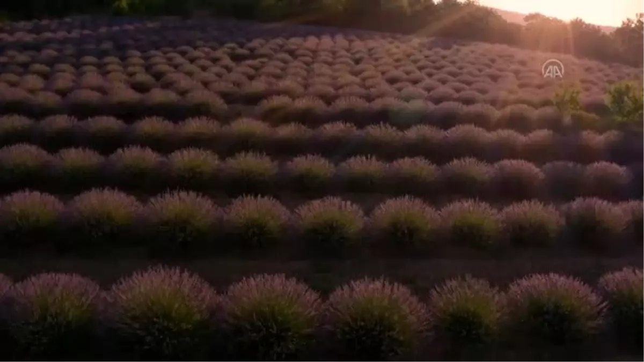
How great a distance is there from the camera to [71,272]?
606 centimetres

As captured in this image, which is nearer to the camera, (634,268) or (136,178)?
(634,268)

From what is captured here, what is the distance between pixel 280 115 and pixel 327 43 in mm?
14828

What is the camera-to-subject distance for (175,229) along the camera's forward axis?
6656mm

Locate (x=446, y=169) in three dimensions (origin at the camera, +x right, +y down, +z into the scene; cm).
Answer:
(187, -18, 930)

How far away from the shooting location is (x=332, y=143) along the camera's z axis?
11.1 meters

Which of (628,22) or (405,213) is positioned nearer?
(405,213)

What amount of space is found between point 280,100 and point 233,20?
913 inches

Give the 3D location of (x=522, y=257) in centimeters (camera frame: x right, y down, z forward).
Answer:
(222, 85, 686)

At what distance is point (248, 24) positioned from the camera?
33.2m

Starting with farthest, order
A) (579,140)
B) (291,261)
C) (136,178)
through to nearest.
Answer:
(579,140), (136,178), (291,261)

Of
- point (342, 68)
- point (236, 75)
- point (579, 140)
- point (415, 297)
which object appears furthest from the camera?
point (342, 68)

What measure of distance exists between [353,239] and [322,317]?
73.4 inches

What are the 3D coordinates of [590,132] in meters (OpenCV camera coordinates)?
(5.27, -0.96, 12.22)

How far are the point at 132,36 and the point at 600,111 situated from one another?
18323 mm

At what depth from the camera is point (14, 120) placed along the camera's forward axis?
435 inches

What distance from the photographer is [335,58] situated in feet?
77.8

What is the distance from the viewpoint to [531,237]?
23.6 feet

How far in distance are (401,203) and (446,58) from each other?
19.8 meters

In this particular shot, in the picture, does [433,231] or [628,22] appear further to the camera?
[628,22]

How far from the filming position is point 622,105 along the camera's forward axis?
1374 cm

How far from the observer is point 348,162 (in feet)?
30.9

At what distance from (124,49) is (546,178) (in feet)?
58.4
